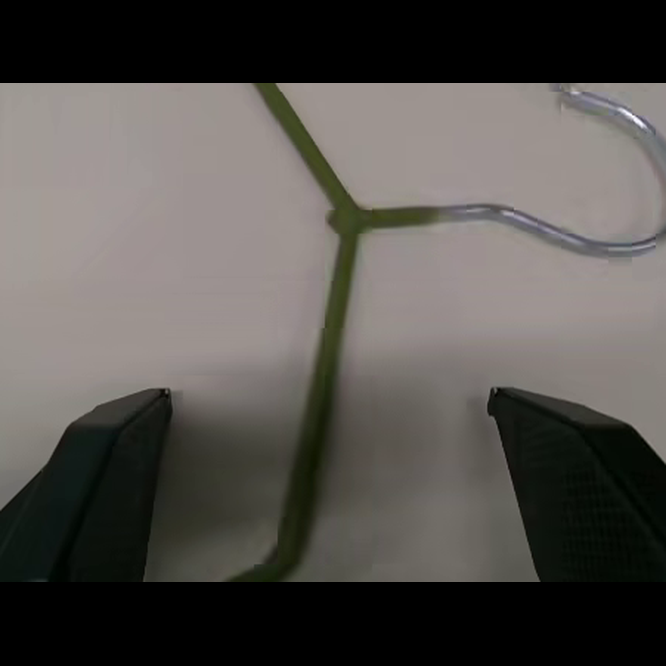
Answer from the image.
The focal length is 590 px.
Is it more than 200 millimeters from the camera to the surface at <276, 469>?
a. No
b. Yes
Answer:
a
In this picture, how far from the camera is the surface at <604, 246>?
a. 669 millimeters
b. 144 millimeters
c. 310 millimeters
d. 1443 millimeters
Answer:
b
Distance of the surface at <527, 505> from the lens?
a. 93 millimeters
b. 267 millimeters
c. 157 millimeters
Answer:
a
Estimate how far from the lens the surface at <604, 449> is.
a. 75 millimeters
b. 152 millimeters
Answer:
a
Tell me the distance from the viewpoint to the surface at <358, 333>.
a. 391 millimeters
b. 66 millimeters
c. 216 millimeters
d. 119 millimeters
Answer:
d
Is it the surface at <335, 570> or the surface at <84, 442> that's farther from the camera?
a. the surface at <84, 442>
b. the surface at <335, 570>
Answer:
b
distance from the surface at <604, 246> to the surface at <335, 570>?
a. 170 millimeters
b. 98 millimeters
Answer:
b
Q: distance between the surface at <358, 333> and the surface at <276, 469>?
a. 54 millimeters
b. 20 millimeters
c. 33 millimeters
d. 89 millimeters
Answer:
c
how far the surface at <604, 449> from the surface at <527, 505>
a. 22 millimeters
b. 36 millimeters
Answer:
a
